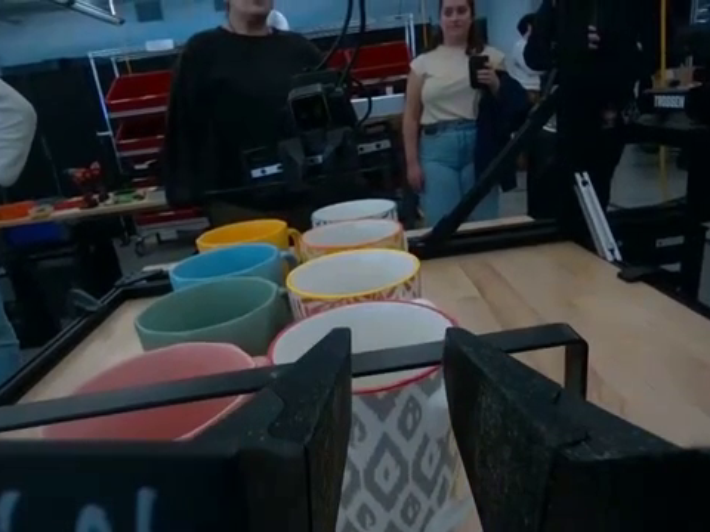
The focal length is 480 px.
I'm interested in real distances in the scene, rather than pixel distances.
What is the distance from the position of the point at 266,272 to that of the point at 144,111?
3.889 metres

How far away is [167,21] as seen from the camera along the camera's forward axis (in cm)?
373.1

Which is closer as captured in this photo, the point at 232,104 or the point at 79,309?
the point at 79,309

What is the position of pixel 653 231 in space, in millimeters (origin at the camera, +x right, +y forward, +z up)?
(484, 764, 56)

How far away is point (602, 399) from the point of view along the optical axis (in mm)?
382

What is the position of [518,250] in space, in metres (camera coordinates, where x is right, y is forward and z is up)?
(0.258, 0.750, 0.024)

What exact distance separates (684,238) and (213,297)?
30.33 inches

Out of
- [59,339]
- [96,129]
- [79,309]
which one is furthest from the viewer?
[96,129]

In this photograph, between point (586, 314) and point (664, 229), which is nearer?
point (586, 314)

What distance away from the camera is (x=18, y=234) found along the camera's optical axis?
9.855ft

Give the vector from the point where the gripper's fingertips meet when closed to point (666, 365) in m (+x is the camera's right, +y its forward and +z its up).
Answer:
(0.263, 0.305, -0.068)

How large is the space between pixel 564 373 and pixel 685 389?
32.8 centimetres

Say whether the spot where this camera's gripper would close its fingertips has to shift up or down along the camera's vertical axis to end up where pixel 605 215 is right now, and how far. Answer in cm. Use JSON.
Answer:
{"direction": "up", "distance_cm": 9.9}

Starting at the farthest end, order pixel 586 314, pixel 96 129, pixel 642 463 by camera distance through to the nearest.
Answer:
pixel 96 129 → pixel 586 314 → pixel 642 463

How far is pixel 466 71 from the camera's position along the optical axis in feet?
7.878

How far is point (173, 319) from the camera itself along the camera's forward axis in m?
0.325

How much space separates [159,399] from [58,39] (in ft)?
14.934

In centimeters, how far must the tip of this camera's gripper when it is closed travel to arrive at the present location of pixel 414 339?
10.9

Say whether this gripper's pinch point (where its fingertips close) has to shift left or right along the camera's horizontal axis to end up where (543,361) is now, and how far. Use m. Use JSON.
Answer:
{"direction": "right", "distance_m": 0.042}

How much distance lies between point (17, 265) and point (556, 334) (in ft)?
11.577

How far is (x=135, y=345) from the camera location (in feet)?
1.960

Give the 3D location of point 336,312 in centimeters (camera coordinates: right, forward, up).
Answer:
(-0.9, 24.4, -2.4)

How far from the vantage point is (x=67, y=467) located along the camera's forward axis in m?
0.034

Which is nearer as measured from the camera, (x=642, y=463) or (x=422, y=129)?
(x=642, y=463)

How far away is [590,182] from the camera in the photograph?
737mm

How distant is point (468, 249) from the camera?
772 mm

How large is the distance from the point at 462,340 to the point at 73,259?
3.360 metres
